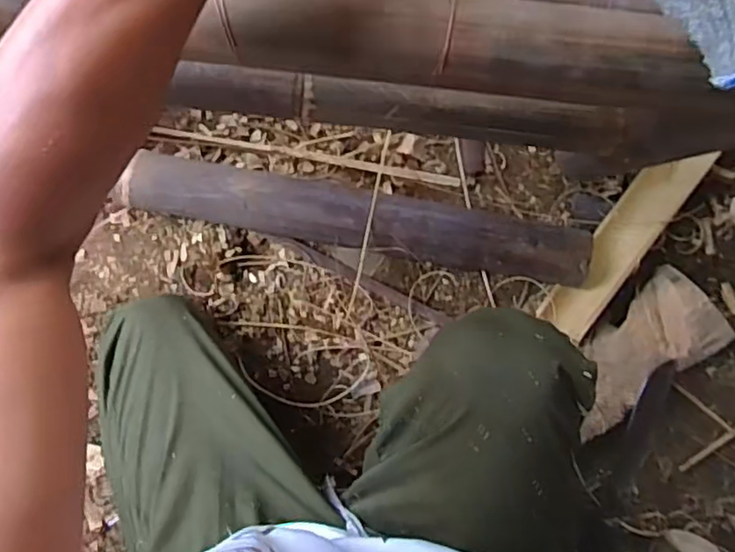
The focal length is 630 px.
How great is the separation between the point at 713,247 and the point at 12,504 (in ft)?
2.58

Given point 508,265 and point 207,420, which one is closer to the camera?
point 207,420

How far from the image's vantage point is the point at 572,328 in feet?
2.44

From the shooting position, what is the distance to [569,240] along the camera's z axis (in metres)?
0.73

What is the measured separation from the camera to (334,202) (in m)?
0.72

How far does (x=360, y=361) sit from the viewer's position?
779 millimetres

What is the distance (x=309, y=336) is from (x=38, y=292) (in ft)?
1.74

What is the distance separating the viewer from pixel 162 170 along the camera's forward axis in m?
0.73

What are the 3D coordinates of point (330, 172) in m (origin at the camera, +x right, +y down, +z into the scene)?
(-0.045, -0.127, 0.768)

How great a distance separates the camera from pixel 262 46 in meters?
0.38

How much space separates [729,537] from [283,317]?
0.62m

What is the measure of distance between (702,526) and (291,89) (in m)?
0.73

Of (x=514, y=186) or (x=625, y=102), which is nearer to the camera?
(x=625, y=102)

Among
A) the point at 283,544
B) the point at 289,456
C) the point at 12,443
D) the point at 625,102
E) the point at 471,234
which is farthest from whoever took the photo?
the point at 471,234

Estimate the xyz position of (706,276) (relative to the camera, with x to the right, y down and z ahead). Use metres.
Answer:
(0.413, 0.000, 0.758)

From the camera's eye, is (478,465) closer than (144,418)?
Yes

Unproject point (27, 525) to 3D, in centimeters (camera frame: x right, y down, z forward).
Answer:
(-11.9, 8.8, 22.1)

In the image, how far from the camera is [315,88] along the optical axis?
564mm

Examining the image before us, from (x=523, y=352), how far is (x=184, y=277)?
48.4 cm

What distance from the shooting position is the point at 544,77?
1.263 feet

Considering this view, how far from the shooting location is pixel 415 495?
18.63 inches

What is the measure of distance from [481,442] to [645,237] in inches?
16.90

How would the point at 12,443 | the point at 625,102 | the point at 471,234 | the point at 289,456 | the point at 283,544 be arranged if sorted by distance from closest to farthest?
the point at 12,443 < the point at 625,102 < the point at 283,544 < the point at 289,456 < the point at 471,234
